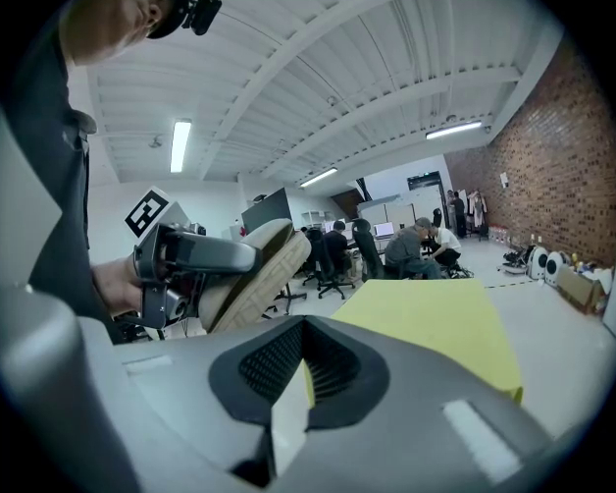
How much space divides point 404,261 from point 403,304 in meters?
1.188

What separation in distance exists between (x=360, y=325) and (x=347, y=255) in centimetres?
190.7

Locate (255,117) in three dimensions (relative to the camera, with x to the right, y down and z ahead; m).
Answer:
(-0.783, -1.919, 1.701)

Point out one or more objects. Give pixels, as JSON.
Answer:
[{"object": "case", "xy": [254, 274]}]

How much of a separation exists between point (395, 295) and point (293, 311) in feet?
5.686

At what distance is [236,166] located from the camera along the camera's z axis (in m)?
2.960

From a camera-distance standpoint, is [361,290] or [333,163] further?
[333,163]

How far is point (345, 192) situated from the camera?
510.8 centimetres

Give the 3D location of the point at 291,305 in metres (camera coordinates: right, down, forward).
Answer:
(-0.256, 0.946, 2.258)

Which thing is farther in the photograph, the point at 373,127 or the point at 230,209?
the point at 230,209

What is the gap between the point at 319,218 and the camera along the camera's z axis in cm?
483.7

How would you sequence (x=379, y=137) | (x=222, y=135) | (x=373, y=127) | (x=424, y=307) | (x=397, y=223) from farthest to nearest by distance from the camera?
(x=397, y=223) > (x=379, y=137) > (x=373, y=127) > (x=222, y=135) > (x=424, y=307)

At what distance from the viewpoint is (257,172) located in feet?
11.561

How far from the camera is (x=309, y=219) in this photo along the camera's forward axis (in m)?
4.642

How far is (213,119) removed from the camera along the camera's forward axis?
1.439m

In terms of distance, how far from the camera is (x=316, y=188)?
15.876ft

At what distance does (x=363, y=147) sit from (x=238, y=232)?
3515 millimetres

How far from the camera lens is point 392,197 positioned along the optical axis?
436.1 centimetres
